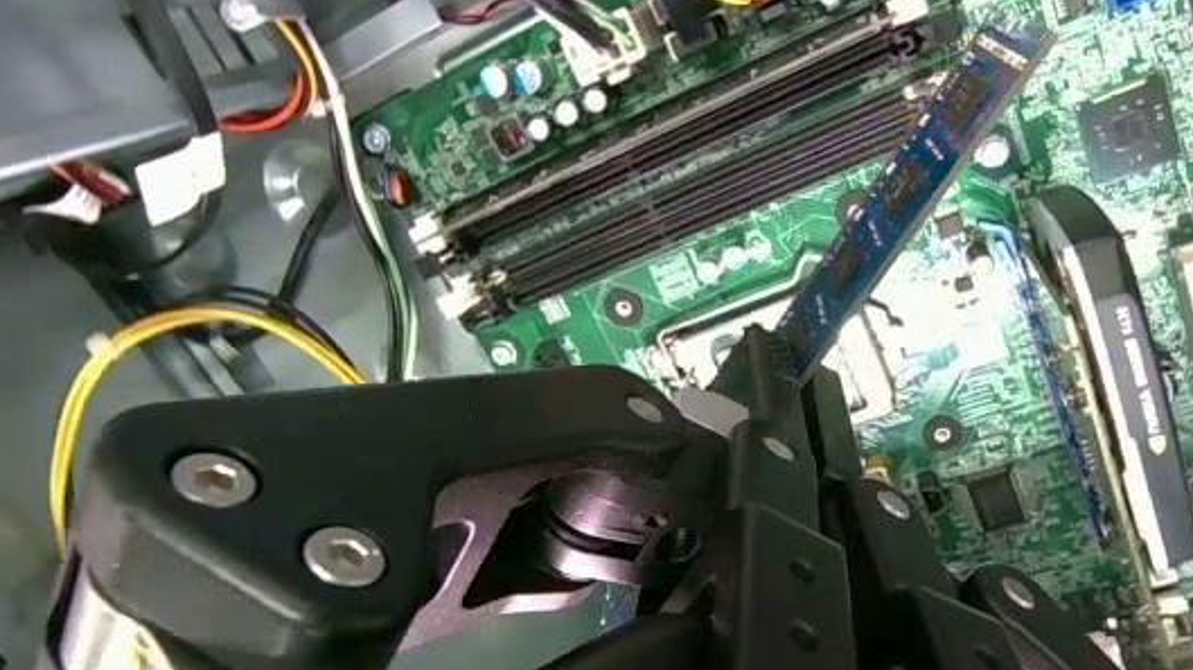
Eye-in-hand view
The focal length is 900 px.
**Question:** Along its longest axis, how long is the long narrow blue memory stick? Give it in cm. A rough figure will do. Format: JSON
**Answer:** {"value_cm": 6}

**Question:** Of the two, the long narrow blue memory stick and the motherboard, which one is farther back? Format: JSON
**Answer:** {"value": "motherboard"}

